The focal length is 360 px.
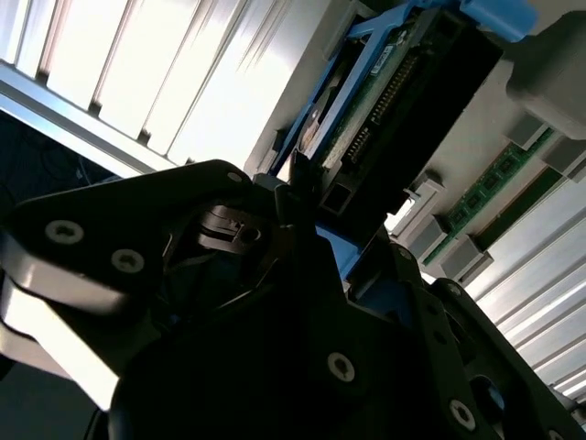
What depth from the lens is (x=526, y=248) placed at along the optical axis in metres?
0.30

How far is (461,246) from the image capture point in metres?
0.29

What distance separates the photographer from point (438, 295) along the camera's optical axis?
4.72 inches

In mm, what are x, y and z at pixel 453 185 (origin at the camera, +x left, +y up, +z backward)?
(-121, 24, -270)

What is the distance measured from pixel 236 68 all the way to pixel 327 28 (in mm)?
65

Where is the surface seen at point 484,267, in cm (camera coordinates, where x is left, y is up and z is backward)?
(-15.0, -3.8, -27.9)

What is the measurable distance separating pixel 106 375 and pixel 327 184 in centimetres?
7.9

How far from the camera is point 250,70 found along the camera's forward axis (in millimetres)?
245

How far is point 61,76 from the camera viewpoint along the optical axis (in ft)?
0.83

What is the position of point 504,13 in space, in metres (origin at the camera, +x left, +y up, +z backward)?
(-0.058, 0.055, -0.097)

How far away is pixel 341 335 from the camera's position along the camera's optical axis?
0.07 m

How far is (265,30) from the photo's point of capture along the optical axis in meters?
0.23

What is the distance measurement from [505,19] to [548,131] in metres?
0.17

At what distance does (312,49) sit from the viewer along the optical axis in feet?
0.77

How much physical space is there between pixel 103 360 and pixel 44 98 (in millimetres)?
272

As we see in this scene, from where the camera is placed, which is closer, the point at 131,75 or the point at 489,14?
the point at 489,14

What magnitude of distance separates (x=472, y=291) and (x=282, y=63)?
10.09 inches

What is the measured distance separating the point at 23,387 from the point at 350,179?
2220 millimetres

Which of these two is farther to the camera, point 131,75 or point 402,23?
point 131,75

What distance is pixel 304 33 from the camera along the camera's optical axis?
232 millimetres

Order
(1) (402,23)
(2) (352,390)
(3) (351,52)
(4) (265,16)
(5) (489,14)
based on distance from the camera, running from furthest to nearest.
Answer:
(4) (265,16) → (3) (351,52) → (1) (402,23) → (5) (489,14) → (2) (352,390)

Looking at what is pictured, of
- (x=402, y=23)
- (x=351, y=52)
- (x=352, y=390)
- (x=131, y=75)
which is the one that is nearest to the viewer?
(x=352, y=390)

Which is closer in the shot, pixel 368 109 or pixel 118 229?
pixel 118 229
